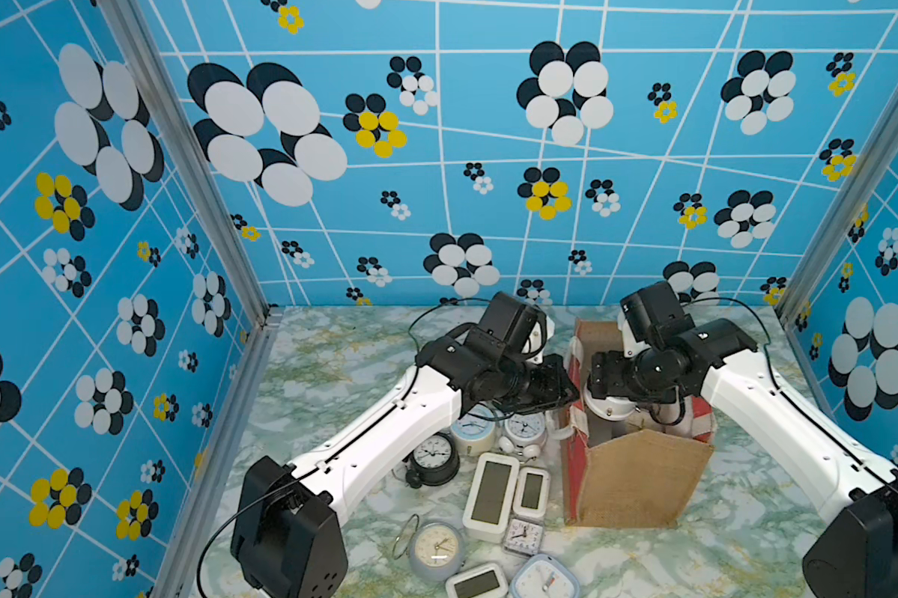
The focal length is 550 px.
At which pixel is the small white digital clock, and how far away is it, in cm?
(531, 500), 91.6 cm
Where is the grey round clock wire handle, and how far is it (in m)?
(434, 548), 0.847 m
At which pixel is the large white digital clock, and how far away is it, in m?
(488, 512), 0.891 m
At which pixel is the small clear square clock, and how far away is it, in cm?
(522, 537), 88.1 cm
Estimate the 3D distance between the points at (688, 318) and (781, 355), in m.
0.61
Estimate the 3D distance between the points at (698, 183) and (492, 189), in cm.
38.7
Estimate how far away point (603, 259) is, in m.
1.18
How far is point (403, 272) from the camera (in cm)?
119.7
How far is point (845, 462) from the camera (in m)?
0.48
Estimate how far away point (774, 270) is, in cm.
117.9
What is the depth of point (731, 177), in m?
1.02
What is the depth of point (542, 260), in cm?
117.3
